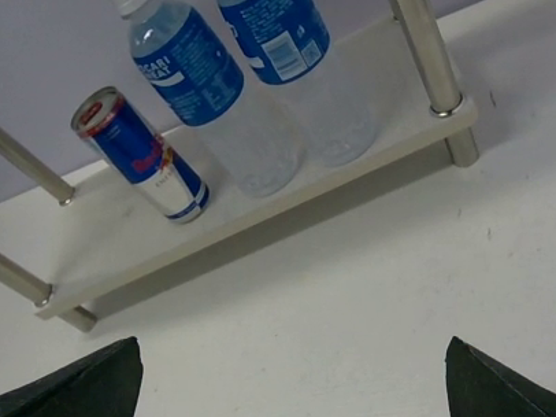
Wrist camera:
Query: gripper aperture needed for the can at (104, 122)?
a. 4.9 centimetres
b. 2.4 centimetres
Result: a
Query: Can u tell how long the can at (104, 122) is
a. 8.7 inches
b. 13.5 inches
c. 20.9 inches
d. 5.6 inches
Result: d
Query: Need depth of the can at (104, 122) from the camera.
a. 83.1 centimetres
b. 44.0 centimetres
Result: b
